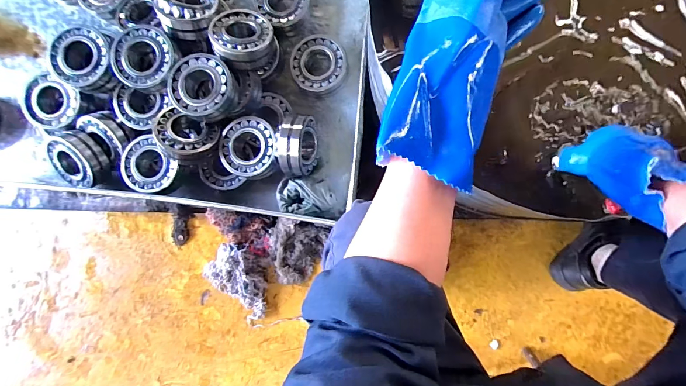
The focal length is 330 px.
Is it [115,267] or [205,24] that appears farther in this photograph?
[115,267]

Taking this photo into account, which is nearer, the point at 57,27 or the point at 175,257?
the point at 57,27

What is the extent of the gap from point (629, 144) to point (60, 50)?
2.749ft

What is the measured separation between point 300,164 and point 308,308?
353mm

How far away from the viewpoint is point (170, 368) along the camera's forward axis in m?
0.863

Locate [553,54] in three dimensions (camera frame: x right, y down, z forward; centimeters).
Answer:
(30.5, -20.1, 47.5)

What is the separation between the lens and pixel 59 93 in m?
0.604

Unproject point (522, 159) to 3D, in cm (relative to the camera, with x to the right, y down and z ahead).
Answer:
(26.3, -4.9, 48.3)

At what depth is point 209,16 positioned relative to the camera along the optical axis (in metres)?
0.597

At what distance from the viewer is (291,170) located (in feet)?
1.975

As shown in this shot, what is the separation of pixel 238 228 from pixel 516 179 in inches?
23.16

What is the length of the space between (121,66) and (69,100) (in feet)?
0.440

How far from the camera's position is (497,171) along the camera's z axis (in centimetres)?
48.6

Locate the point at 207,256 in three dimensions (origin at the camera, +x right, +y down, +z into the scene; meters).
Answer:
(-0.351, 0.164, 0.847)

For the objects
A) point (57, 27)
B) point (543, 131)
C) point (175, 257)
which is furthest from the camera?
point (175, 257)

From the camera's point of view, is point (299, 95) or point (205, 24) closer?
point (205, 24)

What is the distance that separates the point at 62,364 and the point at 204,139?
3.007 ft

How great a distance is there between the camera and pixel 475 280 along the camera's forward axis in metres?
0.786

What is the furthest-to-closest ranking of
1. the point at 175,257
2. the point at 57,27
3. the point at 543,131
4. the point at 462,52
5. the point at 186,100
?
the point at 175,257 → the point at 57,27 → the point at 186,100 → the point at 543,131 → the point at 462,52

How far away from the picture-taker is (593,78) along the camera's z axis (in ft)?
1.553

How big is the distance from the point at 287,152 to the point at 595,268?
2.156 ft

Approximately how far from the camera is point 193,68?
56.0 cm

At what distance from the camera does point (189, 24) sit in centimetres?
58.1
